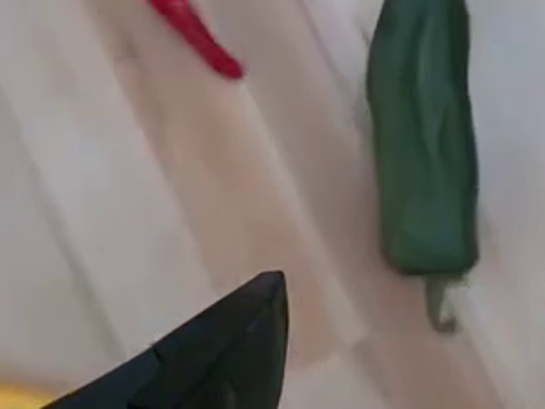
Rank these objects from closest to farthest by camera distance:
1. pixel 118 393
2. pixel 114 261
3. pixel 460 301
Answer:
1. pixel 118 393
2. pixel 460 301
3. pixel 114 261

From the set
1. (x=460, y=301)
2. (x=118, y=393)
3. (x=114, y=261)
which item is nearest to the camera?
(x=118, y=393)

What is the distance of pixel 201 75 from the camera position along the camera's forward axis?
0.236 m

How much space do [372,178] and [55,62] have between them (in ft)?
0.432

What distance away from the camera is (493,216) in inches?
8.63

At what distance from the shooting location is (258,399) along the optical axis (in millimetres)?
85

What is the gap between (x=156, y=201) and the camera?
0.783 feet

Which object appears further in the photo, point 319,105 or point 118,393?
point 319,105

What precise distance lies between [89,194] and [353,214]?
10.3 centimetres

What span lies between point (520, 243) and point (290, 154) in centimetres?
9.6

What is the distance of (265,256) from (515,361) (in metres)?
0.106

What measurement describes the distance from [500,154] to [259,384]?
167mm

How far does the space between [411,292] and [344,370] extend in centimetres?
4.0

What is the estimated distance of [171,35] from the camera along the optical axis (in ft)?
0.779

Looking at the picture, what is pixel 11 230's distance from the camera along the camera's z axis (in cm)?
24.7

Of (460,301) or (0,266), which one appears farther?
(0,266)

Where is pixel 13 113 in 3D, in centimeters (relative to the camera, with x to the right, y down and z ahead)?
(-9.9, -3.6, 24.7)

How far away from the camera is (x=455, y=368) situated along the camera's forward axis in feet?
0.726

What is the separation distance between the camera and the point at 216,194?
0.235 meters

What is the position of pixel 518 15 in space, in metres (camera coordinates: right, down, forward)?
(0.096, -0.074, 0.217)

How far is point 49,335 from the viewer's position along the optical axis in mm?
245

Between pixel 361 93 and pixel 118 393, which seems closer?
pixel 118 393

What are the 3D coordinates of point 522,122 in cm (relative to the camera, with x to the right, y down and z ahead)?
(9.7, -3.2, 21.7)
